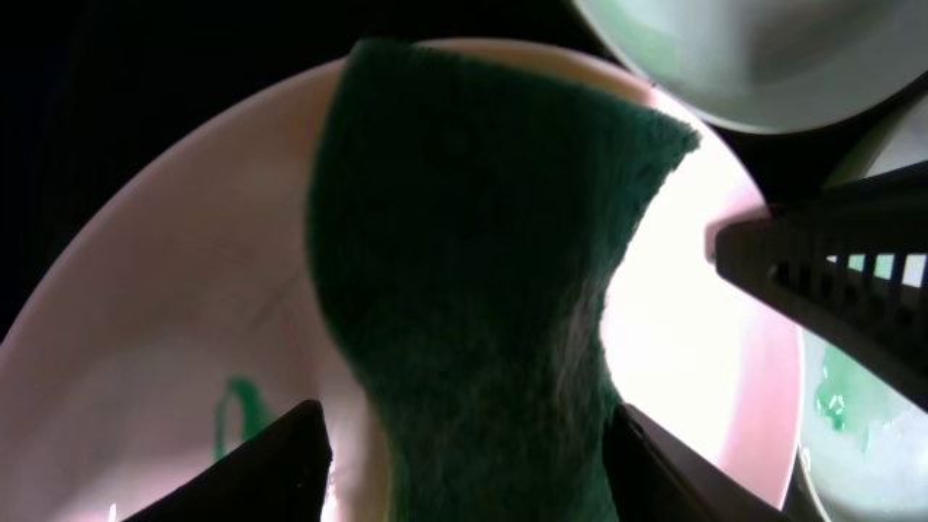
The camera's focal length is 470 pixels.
Check the distance from my fingertips to the dark green sponge. I need it in mm. Number only. -> 53
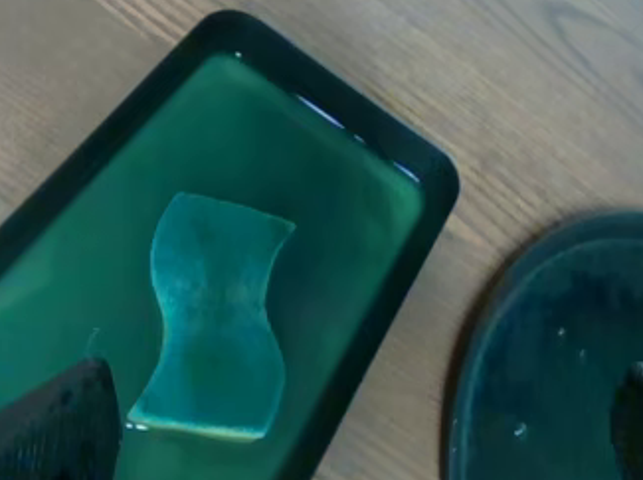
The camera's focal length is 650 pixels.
Check the distance from my fingertips to the dark green rectangular tray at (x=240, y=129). I need it in mm. Number only. -> 319
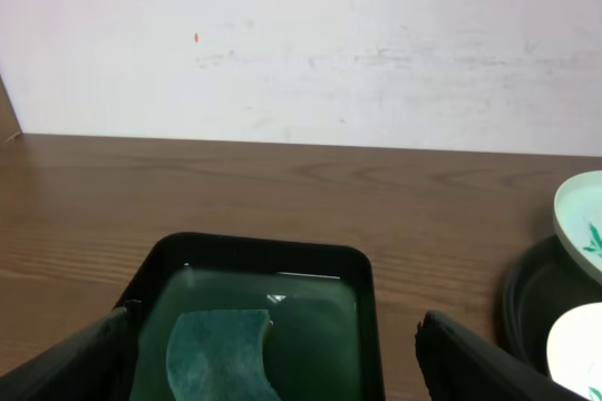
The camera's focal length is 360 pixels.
Check the distance from my fingertips to the dark green sponge. I need it in mm. Number only. -> 161
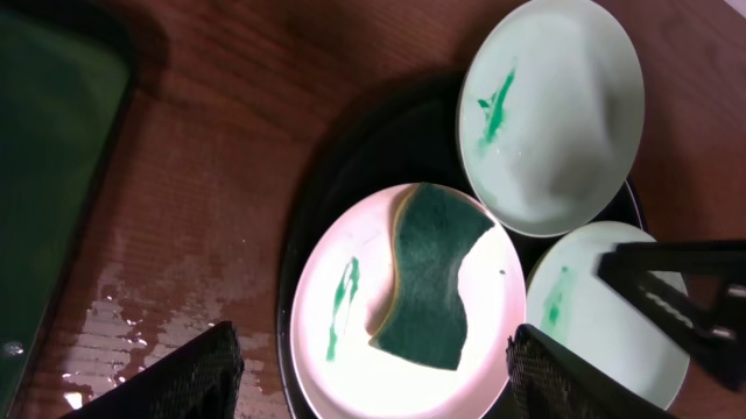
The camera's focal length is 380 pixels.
Check the distance from my fingertips to the plate at (x=553, y=100). I need it in mm. Number only. -> 290
